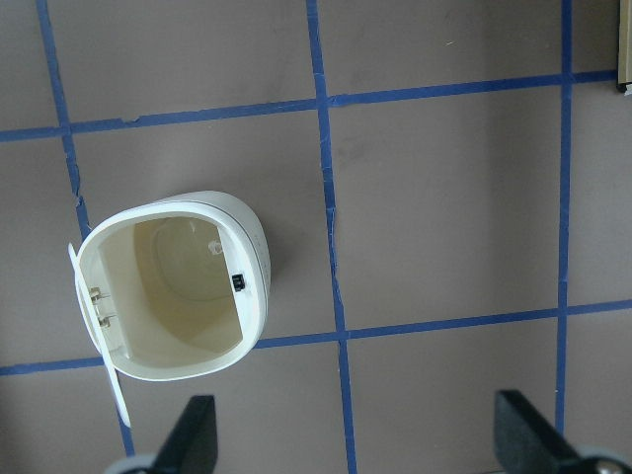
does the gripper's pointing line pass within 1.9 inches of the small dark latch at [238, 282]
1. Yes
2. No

2

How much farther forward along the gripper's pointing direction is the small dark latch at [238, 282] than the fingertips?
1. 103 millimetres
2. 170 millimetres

2

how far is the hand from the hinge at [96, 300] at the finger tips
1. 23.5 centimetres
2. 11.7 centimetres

1

